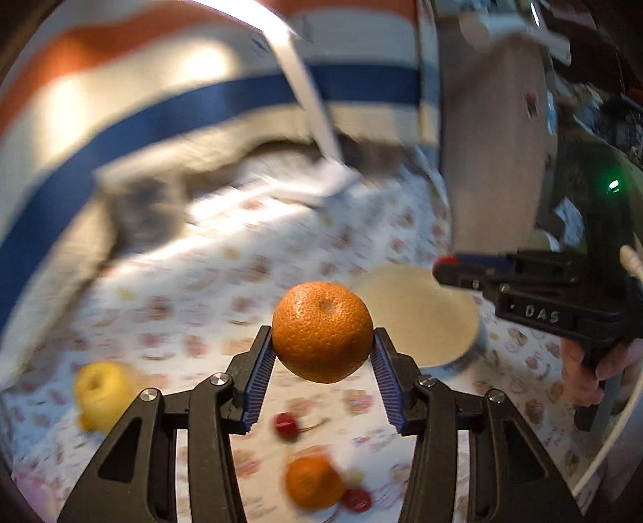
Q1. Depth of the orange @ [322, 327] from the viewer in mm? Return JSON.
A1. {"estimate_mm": 103}

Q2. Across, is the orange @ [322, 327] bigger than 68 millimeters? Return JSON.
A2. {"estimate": false}

